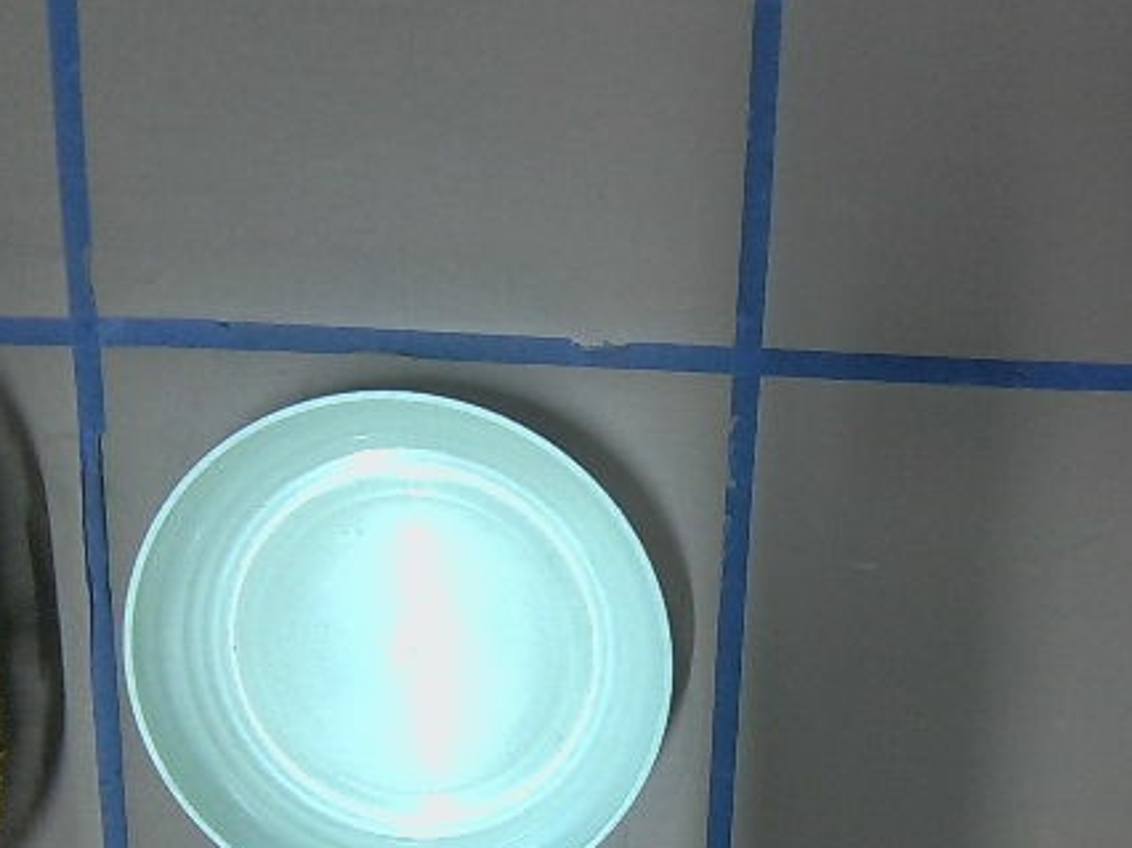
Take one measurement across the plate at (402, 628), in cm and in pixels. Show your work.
Real span ≈ 19.8 cm
Edges: (126, 652), (670, 652)
Span in the image = 670 − 126 = 544 px
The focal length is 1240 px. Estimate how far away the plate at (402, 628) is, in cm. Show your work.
Distance from the camera = focal length × real span / span in the image = 1240 × 19.8 / 544 = 45.1 cm
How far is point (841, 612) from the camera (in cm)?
46.9
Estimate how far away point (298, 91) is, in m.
0.42
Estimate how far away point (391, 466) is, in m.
0.45
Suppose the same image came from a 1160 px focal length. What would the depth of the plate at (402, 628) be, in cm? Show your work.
Distance from the camera = focal length × real span / span in the image = 1160 × 19.8 / 544 = 42.2 cm
